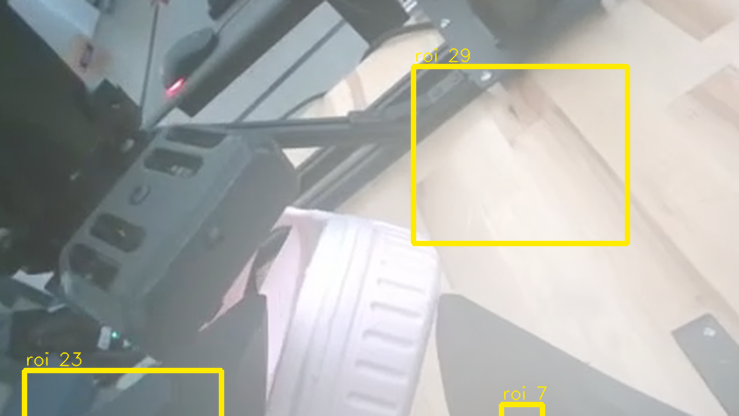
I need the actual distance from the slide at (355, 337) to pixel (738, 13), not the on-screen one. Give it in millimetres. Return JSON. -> {"estimate_mm": 418}
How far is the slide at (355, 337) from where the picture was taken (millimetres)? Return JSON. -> {"estimate_mm": 109}
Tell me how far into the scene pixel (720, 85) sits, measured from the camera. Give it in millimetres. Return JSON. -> {"estimate_mm": 391}
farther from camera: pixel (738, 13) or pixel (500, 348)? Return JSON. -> {"estimate": "pixel (738, 13)"}
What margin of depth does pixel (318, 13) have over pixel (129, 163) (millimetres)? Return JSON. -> {"estimate_mm": 674}
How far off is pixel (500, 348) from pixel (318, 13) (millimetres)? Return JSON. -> {"estimate_mm": 817}
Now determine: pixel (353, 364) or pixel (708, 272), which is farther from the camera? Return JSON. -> {"estimate": "pixel (708, 272)"}
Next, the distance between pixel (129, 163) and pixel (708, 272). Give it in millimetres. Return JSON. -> {"estimate_mm": 318}
